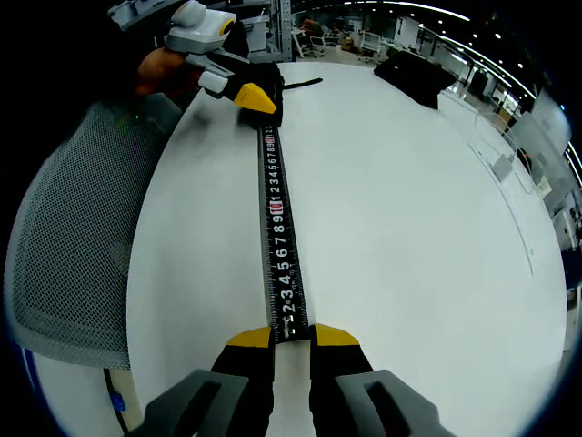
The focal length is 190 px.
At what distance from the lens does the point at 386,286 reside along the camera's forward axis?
0.453 feet

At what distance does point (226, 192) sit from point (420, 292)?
0.20 metres

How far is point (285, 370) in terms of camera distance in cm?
11.1

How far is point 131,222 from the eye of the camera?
0.18 metres

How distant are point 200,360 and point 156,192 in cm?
18.7

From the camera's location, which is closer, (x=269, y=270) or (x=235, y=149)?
(x=269, y=270)

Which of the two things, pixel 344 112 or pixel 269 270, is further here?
pixel 344 112

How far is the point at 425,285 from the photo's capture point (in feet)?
0.45

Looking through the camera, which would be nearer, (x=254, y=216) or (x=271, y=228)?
(x=271, y=228)

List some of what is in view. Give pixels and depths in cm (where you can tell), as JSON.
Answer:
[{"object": "blade", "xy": [277, 228], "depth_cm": 14.3}, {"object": "grey mesh sleeve", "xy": [81, 237]}]

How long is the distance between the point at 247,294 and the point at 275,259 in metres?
0.04

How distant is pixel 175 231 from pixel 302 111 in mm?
237

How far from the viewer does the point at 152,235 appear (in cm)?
16.0

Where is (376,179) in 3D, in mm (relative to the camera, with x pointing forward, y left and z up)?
(187, -90, 54)

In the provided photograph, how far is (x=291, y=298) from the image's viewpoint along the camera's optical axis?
4.50 inches

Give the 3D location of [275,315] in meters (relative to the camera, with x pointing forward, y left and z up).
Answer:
(0.108, 0.011, -0.051)

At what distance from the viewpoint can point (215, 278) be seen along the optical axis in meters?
0.14

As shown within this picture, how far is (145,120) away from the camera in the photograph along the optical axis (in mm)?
213
